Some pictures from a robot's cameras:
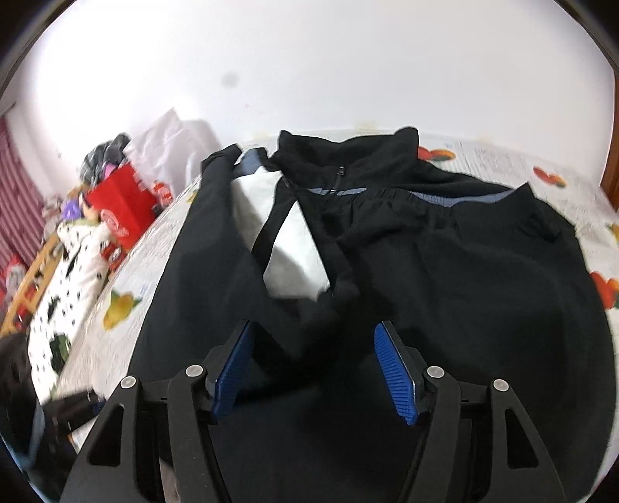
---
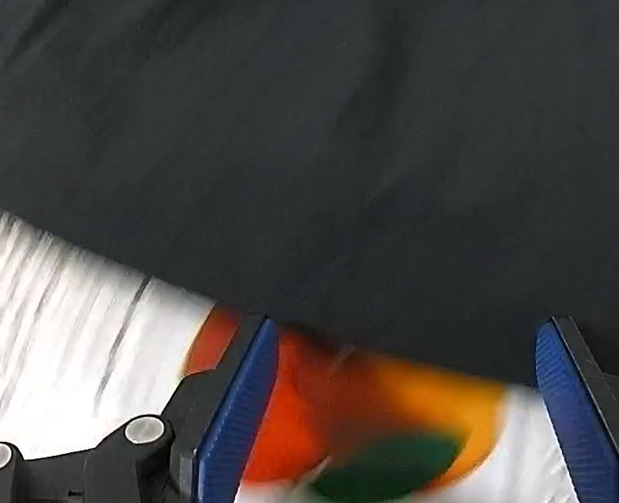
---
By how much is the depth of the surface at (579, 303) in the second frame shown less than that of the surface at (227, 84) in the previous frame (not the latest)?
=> 25.0 centimetres
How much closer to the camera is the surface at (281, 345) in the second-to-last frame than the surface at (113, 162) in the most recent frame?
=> 3.7 centimetres
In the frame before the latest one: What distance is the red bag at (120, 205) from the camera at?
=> 56.1 centimetres
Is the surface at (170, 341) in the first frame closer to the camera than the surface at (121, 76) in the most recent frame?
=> Yep
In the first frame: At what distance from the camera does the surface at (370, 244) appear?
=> 19.4 centimetres
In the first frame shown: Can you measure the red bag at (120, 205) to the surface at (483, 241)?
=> 87.7 centimetres
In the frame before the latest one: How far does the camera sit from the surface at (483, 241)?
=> 17.4 centimetres
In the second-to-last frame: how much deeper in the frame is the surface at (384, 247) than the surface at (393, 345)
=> 9.0 centimetres
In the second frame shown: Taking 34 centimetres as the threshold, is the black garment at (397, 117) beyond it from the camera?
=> Nope
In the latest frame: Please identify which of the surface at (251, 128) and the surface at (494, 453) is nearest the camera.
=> The surface at (494, 453)
